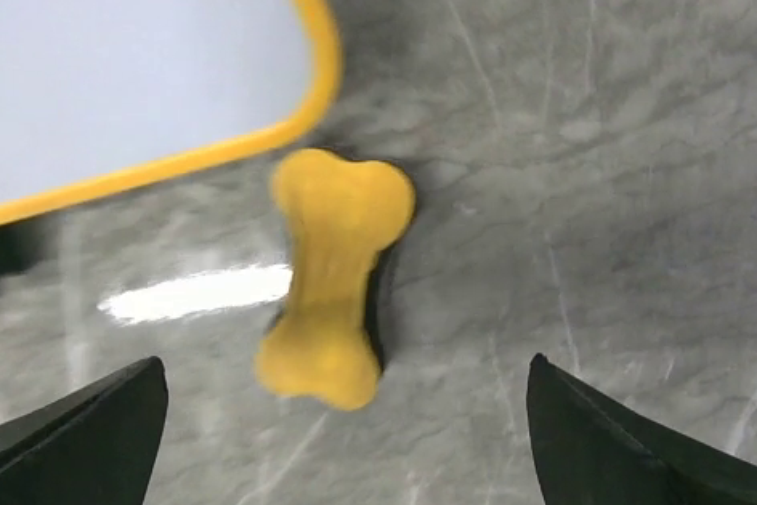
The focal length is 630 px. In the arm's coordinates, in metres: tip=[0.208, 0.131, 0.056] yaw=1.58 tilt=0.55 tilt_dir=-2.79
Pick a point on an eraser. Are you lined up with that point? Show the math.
Eraser: pixel (329, 278)
Going straight down, the gripper lands at: (382, 304)
Error right in the image ≈ -0.012 m
Error up in the image ≈ 0.013 m
Image right, in the arm's axes = (cos(yaw), sin(yaw)) = (cos(1.58), sin(1.58)) = (-0.009, 1.000)
Image up, in the arm's axes = (-sin(yaw), cos(yaw)) = (-1.000, -0.009)
Move = error right · image right + error up · image up = -0.012 · (-0.009, 1.000) + 0.013 · (-1.000, -0.009) = (-0.013, -0.012) m
New position = tip + move = (0.208, 0.131) + (-0.013, -0.012) = (0.195, 0.119) m
Distance to move = √((-0.013)² + (-0.012)²) = 0.018 m
Lined up (within 0.02 m)? 0.018 < 0.02, so yes
